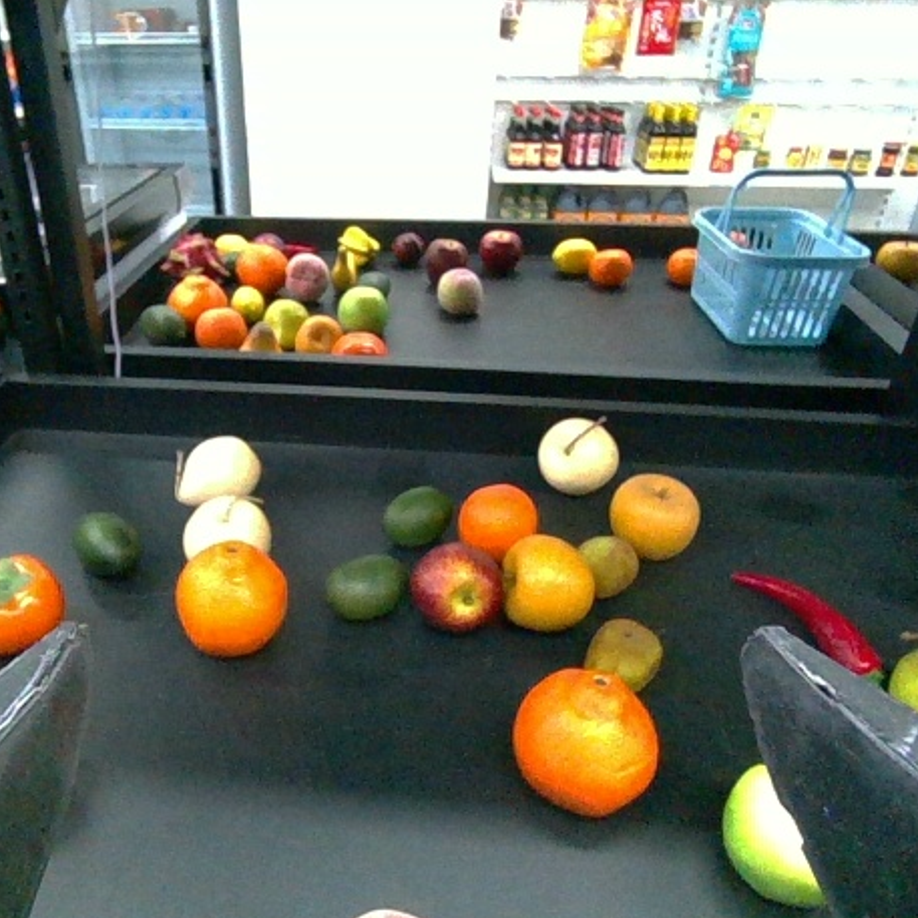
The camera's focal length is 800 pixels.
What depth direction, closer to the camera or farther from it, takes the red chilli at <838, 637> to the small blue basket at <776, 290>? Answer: Farther.
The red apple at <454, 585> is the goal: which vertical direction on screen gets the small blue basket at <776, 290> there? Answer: Down.
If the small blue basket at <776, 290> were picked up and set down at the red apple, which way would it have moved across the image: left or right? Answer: Left.
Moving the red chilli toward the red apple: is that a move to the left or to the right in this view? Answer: Left.
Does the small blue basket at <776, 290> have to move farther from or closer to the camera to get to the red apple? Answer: Closer.
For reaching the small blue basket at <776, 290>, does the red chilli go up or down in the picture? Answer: Up.
